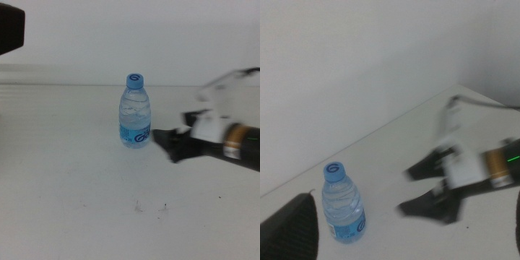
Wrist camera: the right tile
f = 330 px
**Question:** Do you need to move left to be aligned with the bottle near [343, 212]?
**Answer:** yes

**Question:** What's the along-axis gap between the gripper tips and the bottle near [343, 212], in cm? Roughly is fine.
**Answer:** about 33 cm

